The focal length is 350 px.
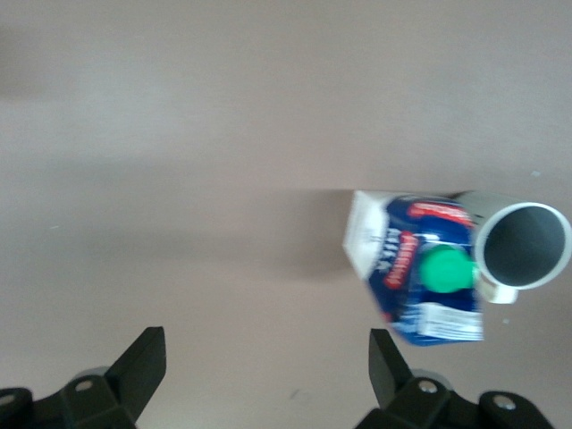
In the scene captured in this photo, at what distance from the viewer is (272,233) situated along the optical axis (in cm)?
42.3

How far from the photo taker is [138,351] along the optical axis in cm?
12.6

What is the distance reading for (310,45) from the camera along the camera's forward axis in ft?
1.23

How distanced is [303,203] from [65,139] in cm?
29.5

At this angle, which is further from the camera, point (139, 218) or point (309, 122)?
point (139, 218)

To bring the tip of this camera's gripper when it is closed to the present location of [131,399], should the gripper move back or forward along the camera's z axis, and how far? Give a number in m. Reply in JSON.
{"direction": "back", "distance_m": 0.044}

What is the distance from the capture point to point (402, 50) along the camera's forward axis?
0.37m

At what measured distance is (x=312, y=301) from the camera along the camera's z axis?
439 millimetres

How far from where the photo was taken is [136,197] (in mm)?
422

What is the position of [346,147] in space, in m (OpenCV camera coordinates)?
(0.066, -0.080, 0.396)

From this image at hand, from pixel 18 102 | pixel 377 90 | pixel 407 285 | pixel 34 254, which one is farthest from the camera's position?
pixel 34 254

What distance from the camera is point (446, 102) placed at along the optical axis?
1.245 feet

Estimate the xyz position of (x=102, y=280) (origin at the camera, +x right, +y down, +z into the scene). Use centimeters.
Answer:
(-24.3, 8.1, 44.9)

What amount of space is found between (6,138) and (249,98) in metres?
0.30

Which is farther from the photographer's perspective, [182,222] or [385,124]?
[182,222]

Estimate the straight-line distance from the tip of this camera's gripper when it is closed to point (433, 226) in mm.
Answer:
158

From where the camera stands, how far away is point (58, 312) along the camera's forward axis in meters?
0.46

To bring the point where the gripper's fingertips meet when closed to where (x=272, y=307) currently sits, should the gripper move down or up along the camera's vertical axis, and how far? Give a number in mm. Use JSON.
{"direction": "down", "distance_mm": 51}

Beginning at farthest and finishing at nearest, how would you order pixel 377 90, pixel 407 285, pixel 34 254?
pixel 34 254
pixel 377 90
pixel 407 285

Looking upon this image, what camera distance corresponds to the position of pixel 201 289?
44.4cm

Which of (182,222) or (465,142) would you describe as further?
(182,222)

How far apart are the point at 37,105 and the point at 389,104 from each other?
1.343 ft

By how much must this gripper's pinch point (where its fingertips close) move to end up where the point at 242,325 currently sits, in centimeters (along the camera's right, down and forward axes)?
(-5.0, 7.8, 28.8)

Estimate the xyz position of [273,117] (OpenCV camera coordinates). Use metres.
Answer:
(-0.017, -0.114, 0.393)

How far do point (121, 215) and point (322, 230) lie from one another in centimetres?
24.9

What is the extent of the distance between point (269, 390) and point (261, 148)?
323 mm

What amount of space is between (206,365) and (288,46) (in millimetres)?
413
